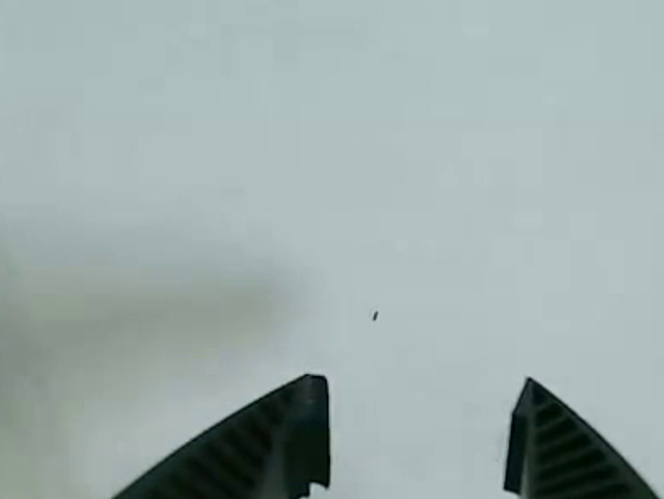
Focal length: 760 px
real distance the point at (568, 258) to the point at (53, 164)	11 cm
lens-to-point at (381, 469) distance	16 cm
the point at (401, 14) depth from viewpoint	15 cm
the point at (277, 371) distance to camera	15 cm
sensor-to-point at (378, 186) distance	15 cm
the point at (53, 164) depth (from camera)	14 cm
